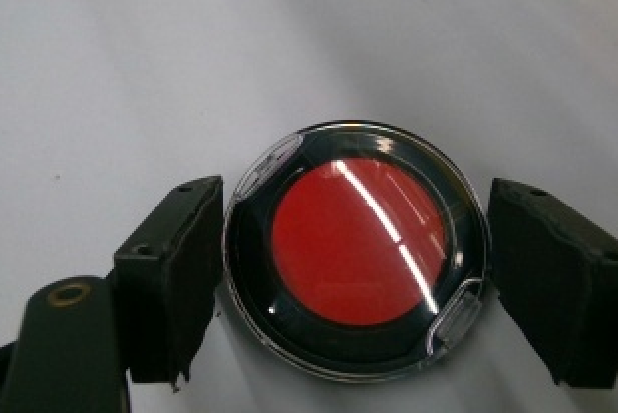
the round red-centred disc, width
Give it in centimeters. Just the number.
Answer: 3.4
